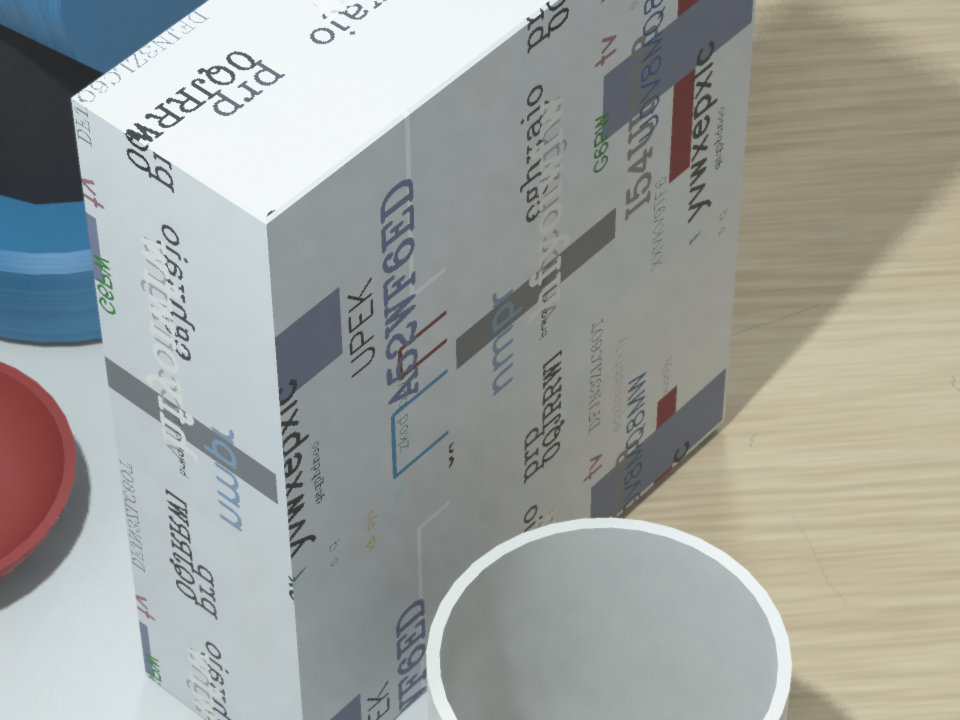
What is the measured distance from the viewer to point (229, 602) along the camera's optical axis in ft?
2.59

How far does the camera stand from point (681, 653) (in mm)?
800

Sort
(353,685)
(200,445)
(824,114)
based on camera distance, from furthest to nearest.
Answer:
(824,114), (353,685), (200,445)

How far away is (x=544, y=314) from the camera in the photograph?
79.1cm

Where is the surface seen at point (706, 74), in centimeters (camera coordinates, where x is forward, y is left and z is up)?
(79.3, -5.4, 6.8)

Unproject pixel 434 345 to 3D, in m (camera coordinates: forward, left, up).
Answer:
(0.756, 0.010, 0.003)

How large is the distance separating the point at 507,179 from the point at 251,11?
0.07 metres

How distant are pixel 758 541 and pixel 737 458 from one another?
2.9cm

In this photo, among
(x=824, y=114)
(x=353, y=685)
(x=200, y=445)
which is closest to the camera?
(x=200, y=445)

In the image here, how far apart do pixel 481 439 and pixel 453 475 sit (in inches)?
0.43

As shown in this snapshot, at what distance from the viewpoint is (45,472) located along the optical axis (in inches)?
34.59

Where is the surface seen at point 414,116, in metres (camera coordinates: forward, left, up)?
(0.699, 0.014, 0.051)

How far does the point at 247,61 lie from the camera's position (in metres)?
0.71

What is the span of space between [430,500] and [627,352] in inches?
2.92

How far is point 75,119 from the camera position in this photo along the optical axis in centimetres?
70.5

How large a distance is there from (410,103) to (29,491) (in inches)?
8.97

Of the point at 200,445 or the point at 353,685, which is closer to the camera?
the point at 200,445

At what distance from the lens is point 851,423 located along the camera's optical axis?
909 mm

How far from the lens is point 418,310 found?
74.2cm

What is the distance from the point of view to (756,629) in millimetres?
765

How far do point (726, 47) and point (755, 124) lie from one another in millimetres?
196
